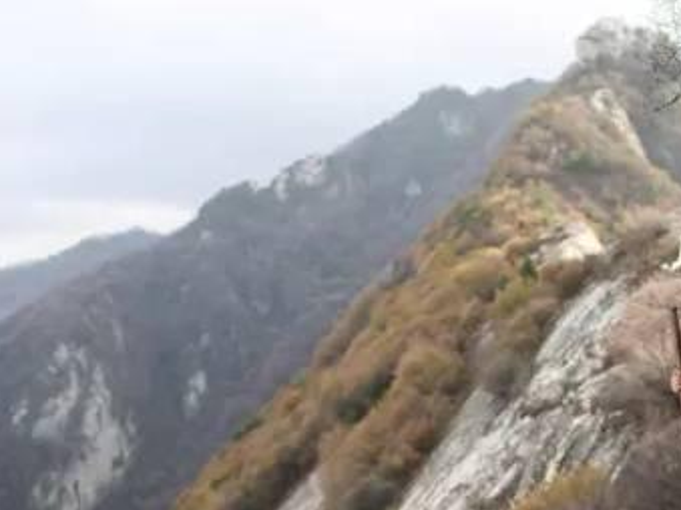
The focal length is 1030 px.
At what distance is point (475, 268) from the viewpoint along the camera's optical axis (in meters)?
27.8

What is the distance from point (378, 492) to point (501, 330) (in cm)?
446

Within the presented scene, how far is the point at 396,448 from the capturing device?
1957 centimetres

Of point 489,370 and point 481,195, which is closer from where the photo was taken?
point 489,370

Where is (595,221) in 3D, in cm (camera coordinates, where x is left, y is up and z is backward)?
(-948, 125, -3773)

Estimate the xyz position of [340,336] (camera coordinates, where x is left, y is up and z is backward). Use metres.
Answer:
(-0.02, -2.89, -36.80)

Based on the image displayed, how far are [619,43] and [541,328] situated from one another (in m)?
47.8

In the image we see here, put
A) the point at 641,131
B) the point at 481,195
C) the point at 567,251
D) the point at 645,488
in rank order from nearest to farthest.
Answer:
the point at 645,488, the point at 567,251, the point at 481,195, the point at 641,131

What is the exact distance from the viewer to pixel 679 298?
51.6 feet

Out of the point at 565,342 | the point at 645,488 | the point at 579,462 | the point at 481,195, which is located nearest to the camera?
the point at 645,488

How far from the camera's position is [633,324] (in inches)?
603

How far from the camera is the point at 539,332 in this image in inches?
783

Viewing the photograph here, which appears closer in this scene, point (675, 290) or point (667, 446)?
point (667, 446)

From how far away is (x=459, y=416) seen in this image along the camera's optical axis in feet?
63.9

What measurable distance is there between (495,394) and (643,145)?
139ft

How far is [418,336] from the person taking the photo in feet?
82.2

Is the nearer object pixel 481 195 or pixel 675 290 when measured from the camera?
pixel 675 290

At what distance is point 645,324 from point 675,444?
17.0 ft

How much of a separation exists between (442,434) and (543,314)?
327cm

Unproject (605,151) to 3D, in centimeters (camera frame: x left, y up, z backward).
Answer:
(-1154, 453, -4425)

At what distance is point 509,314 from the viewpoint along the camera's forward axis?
891 inches

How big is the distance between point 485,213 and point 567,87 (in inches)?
973

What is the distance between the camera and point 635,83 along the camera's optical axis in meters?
58.6
